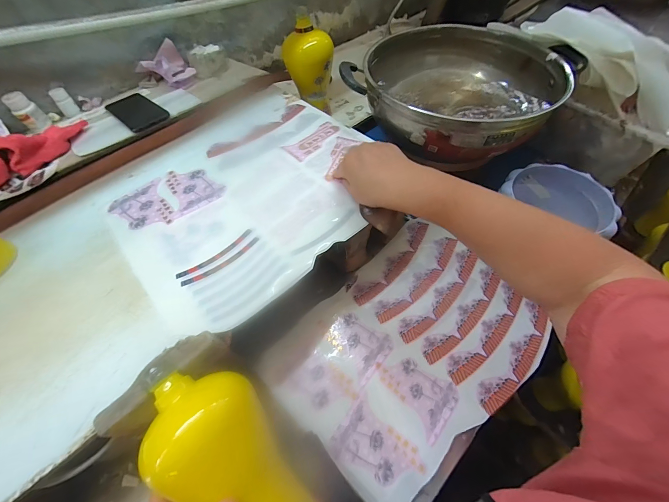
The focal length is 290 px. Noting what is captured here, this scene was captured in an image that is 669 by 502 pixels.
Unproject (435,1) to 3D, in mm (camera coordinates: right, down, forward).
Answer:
(318, -781, 923)

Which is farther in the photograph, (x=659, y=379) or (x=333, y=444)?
(x=333, y=444)

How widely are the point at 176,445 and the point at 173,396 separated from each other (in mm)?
43

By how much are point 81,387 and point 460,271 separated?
532 mm

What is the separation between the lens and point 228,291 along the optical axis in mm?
361

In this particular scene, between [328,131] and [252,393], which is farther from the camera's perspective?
[328,131]

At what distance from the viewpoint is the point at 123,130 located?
1.782ft

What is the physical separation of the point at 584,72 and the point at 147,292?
0.76 metres

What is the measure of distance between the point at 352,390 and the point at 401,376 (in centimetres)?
6.9

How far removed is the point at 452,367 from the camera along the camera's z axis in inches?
16.55

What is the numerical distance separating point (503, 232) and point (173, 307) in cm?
37.8

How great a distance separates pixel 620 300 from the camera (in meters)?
0.23

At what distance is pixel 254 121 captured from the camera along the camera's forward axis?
0.55 meters

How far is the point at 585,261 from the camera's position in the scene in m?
0.27

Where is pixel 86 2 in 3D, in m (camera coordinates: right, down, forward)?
(-0.471, -0.471, 0.559)

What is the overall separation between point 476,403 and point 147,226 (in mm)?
521

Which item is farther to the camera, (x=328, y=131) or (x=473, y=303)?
(x=328, y=131)

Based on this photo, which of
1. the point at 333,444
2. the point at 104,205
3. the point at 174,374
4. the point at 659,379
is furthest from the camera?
the point at 104,205

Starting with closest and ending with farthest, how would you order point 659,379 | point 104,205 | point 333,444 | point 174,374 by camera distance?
1. point 659,379
2. point 174,374
3. point 333,444
4. point 104,205

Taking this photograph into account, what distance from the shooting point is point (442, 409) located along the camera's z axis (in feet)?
1.24

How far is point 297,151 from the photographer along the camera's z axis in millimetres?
493

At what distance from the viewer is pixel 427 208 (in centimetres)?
31.8

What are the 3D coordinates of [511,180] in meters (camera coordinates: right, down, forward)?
(0.280, -0.111, 0.466)
